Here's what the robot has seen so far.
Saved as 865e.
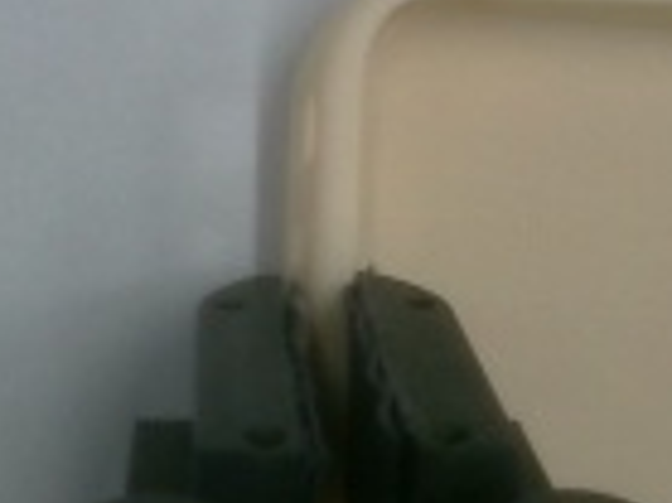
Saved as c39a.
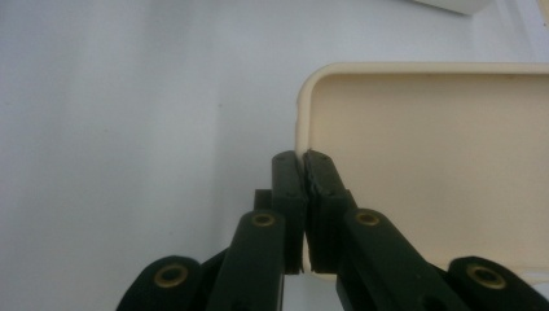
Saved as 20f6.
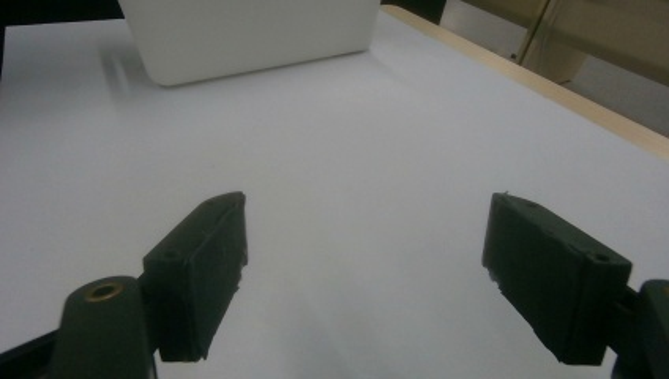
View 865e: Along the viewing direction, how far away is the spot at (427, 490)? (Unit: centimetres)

7.2 cm

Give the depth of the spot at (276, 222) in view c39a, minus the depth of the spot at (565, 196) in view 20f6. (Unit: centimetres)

-19.5 cm

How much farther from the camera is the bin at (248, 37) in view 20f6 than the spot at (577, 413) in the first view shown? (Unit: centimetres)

23.5 cm

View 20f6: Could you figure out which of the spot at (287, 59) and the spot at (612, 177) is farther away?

The spot at (287, 59)

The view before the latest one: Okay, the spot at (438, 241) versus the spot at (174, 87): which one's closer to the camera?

The spot at (438, 241)

